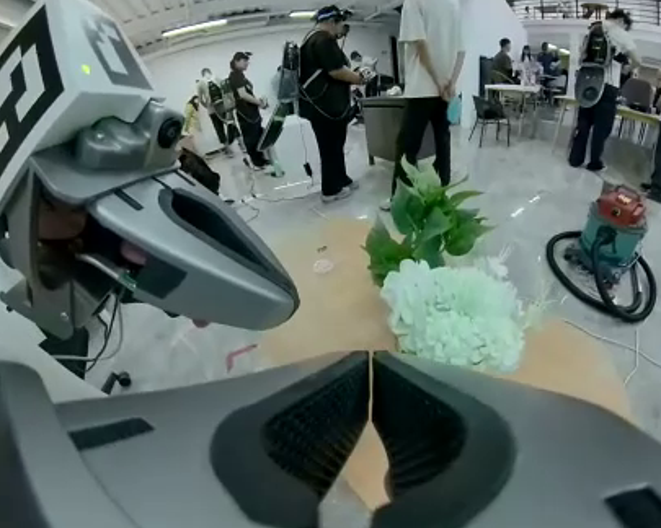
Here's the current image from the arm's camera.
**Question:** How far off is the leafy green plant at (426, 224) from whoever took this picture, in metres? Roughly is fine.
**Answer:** 0.3 metres

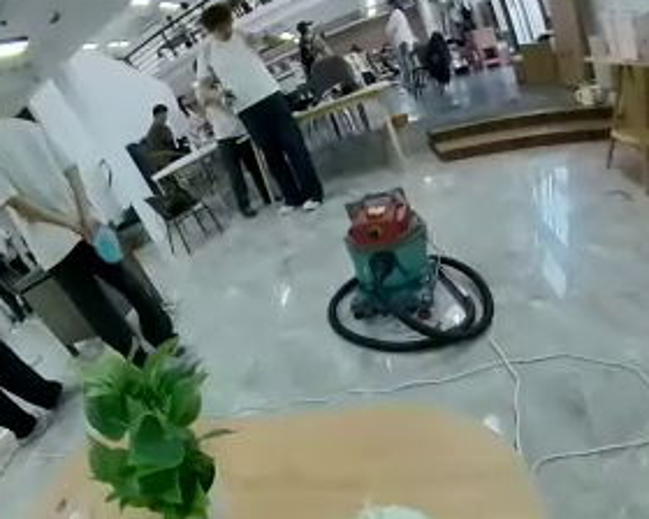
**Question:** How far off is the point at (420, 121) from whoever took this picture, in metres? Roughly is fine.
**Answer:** 4.1 metres

